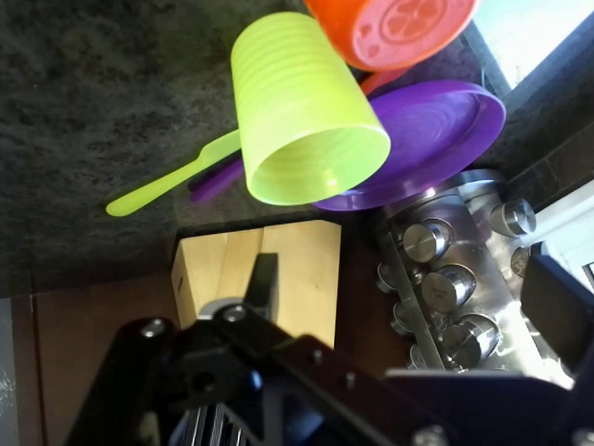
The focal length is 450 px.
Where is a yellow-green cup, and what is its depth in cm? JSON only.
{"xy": [299, 161], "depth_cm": 25.9}
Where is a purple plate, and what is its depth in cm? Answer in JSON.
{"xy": [439, 115], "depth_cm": 38.7}
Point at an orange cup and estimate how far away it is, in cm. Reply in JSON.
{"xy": [387, 33], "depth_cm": 15.6}
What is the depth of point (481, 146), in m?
0.429
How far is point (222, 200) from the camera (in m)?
0.420
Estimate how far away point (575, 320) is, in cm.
12.8
